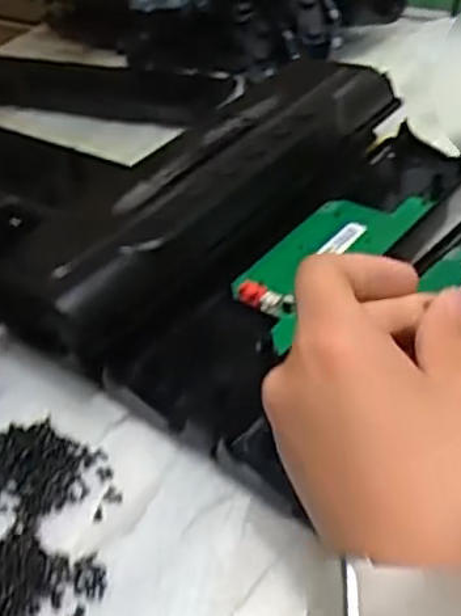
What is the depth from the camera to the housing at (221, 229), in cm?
39.4
